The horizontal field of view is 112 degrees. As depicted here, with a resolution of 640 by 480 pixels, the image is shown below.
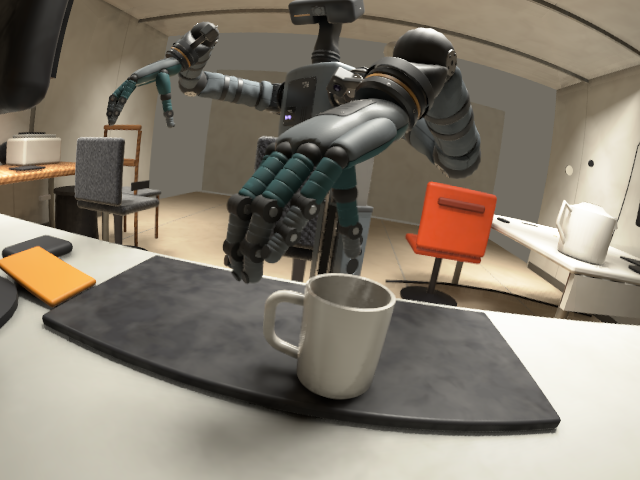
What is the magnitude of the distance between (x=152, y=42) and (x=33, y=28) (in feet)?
16.46

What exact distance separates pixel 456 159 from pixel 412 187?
6236 millimetres

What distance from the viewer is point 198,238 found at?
3345mm

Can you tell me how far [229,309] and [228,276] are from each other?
115 millimetres

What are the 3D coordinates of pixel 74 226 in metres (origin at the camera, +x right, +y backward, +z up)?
(-2.170, -2.337, 0.119)

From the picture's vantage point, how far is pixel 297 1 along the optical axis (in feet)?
2.23

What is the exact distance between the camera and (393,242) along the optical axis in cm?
448.1

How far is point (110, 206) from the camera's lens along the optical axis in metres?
1.94

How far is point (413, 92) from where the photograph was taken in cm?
24.0

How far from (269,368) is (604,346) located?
59.0 centimetres

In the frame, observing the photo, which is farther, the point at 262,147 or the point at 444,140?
the point at 262,147

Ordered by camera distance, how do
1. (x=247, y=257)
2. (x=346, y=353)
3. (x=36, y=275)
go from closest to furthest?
1. (x=247, y=257)
2. (x=346, y=353)
3. (x=36, y=275)

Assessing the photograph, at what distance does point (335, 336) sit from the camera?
253 mm

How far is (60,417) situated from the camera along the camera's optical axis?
185 mm

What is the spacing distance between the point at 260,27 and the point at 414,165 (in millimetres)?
3933

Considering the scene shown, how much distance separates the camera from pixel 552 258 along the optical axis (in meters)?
1.37

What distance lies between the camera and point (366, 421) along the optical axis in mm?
257

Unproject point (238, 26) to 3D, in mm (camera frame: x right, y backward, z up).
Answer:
(-1103, -3700, 2890)

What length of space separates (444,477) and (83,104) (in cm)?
423.3

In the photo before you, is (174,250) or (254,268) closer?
(254,268)

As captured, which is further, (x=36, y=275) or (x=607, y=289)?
(x=607, y=289)

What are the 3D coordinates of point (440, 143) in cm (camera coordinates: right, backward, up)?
(16.0, -40.2, 12.8)

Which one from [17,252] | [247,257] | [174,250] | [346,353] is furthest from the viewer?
[174,250]
